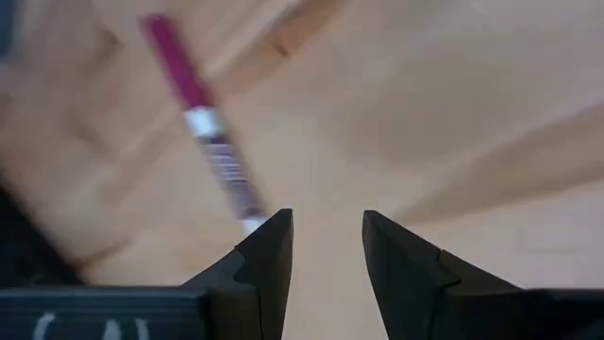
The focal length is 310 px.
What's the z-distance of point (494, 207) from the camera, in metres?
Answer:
0.132 m
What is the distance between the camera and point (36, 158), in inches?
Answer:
8.6 in
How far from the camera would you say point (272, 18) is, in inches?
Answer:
5.2 in
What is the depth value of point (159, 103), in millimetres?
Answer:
166 mm
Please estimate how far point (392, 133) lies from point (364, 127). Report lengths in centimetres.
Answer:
1.2 cm
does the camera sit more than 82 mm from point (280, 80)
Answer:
Yes
